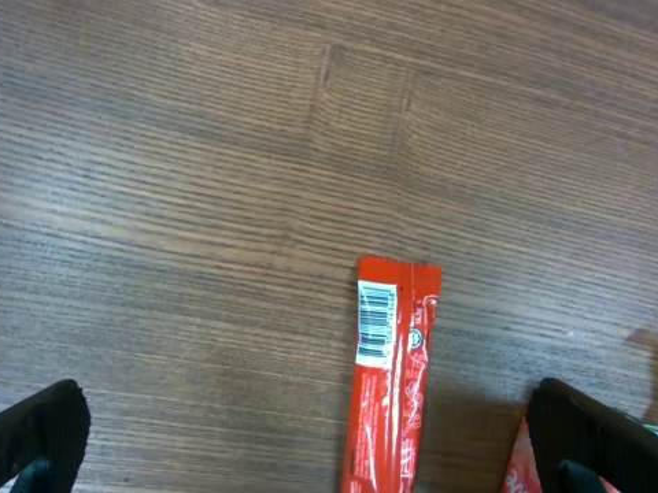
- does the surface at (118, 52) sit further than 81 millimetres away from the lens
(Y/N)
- Y
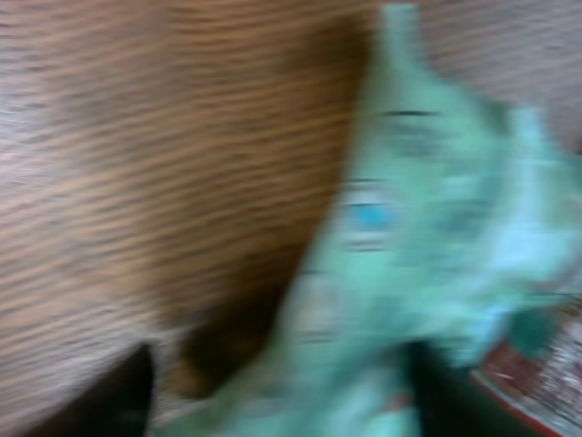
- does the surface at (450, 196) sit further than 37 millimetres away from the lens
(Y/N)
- Y
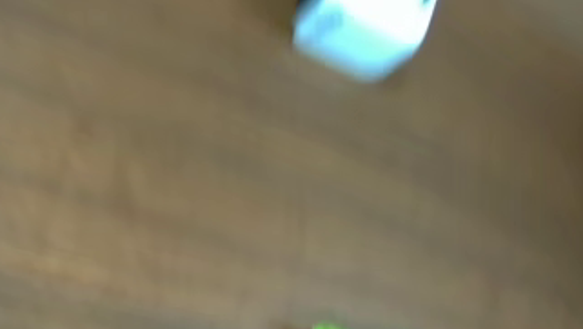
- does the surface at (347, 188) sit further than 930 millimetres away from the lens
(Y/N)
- N
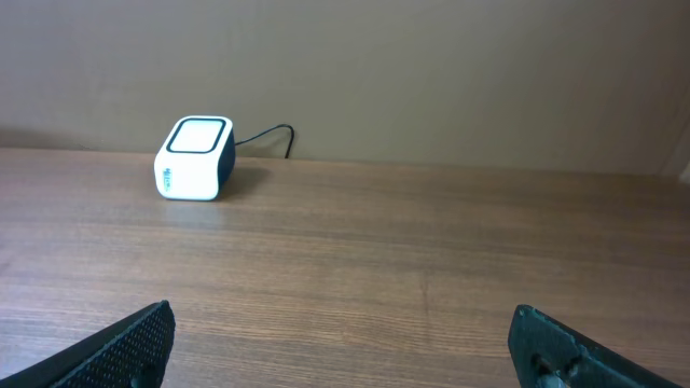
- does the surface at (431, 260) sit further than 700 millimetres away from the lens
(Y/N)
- N
